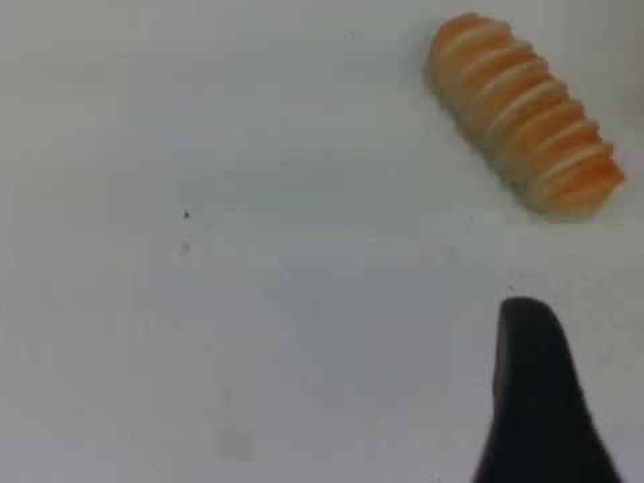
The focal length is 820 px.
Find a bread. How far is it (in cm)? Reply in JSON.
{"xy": [516, 112], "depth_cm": 47.4}
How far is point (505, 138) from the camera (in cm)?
47.5
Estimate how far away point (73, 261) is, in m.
0.469
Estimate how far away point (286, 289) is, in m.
0.466
